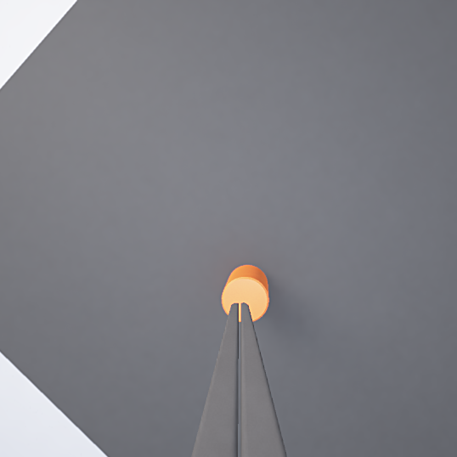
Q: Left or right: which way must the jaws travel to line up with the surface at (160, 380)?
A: left
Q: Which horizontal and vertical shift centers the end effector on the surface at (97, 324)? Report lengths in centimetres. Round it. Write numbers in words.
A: left by twelve centimetres / down by nine centimetres
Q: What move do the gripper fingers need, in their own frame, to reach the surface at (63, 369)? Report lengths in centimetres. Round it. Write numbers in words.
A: left by sixteen centimetres / down by thirteen centimetres / forward by six centimetres
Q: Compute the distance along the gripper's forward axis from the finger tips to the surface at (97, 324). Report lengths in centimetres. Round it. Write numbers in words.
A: seven centimetres
